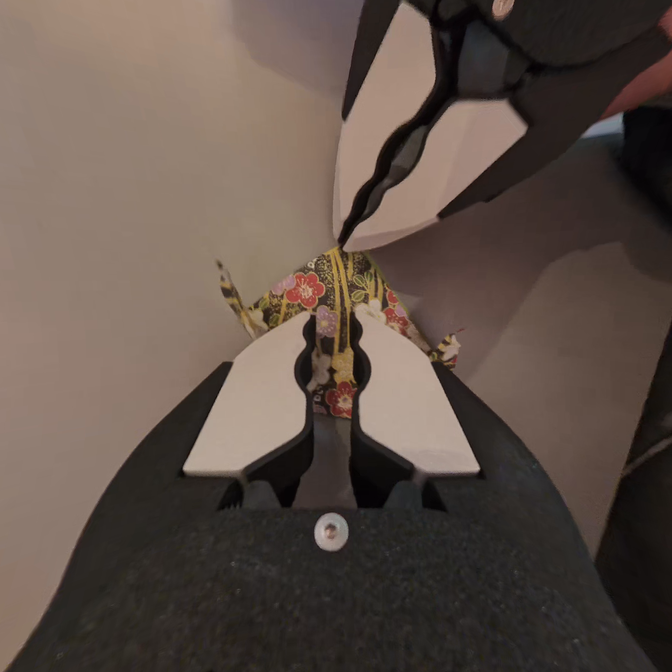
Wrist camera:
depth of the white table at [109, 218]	17.5 cm
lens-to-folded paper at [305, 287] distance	17.4 cm
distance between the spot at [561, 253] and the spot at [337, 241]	14.9 cm
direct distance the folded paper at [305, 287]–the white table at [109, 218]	12.9 cm
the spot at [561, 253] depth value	18.6 cm
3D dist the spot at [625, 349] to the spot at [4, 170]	40.5 cm
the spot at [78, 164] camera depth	17.9 cm
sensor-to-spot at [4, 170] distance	17.6 cm
